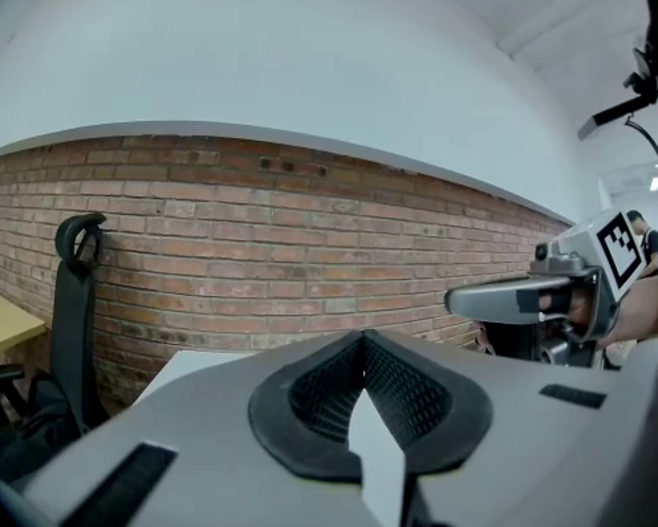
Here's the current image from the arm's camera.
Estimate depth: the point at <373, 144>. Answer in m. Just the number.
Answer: 0.532
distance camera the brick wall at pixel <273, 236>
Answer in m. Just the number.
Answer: 0.627
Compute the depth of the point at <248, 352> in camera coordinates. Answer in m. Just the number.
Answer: 0.630
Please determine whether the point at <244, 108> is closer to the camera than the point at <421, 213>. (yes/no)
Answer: yes
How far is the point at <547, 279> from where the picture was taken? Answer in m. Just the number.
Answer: 0.104
